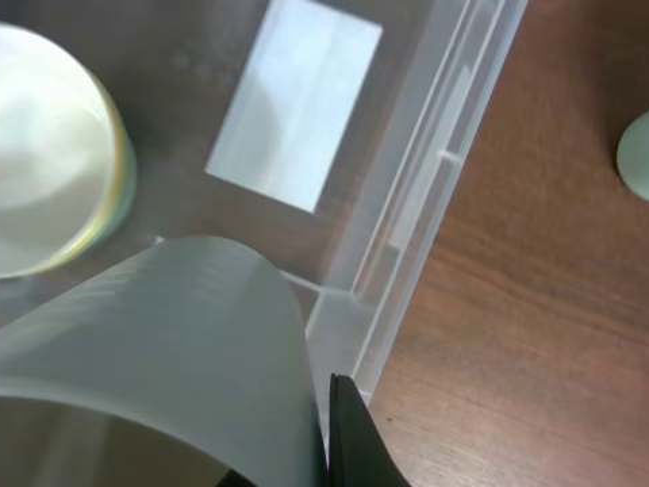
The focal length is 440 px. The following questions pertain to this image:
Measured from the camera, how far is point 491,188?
27.9cm

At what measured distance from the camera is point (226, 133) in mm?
271

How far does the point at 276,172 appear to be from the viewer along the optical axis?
27.2 centimetres

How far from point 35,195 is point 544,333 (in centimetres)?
31.5

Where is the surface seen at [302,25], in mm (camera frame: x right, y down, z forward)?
(-14, -138, 275)

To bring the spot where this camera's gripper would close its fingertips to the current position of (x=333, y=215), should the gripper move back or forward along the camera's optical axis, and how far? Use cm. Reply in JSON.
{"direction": "forward", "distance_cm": 17.9}

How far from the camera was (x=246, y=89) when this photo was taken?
0.27 meters

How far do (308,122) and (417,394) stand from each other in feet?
0.60

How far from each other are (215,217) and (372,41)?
0.15 m

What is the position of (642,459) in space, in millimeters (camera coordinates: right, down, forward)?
(198, 134, 280)

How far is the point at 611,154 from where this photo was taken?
284 millimetres

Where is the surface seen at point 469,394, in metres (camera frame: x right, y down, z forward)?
(0.090, 0.094, 0.276)

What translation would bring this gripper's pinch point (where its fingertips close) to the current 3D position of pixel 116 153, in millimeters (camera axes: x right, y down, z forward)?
(-94, -77, 109)

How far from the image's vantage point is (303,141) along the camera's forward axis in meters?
0.27

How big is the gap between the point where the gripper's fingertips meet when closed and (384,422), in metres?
0.20

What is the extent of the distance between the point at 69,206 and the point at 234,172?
9.6cm

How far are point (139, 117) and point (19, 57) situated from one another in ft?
0.23

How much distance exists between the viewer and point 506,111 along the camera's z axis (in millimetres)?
281

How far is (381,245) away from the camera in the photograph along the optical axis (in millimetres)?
275

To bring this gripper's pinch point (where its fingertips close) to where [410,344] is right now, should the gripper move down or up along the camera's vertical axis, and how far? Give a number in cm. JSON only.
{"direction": "down", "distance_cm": 2.8}

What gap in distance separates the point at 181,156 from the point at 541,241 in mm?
231

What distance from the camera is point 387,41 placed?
0.28m
